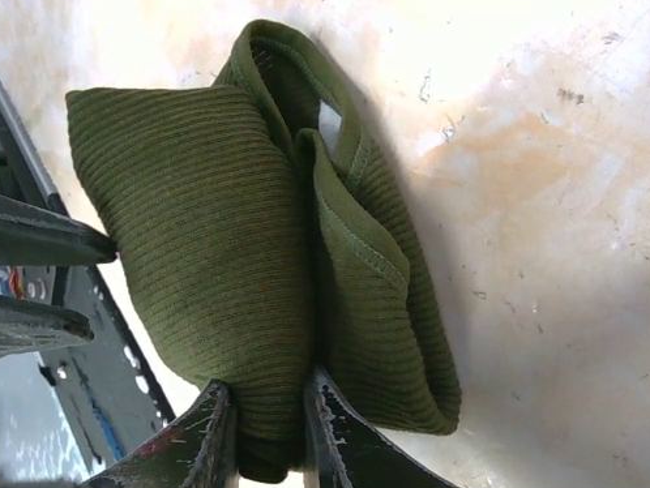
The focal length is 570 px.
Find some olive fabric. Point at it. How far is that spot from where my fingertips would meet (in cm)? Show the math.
Where the fingertips would meet: at (276, 374), depth ~ 14.9 cm
Olive fabric: at (255, 214), depth ~ 13.2 cm
Forward = object depth - fingertip depth = 13.2 - 14.9 = -1.7 cm
Right of the fingertips ~ -0.5 cm
Down from the fingertips ~ -3.9 cm
Distance = sqrt(forward**2 + right**2 + down**2) = sqrt((-1.7)**2 + (-0.5)**2 + (-3.9)**2) = 4.3 cm
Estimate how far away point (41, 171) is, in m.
0.351
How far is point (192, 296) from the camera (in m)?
0.130
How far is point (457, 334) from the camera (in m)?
0.129
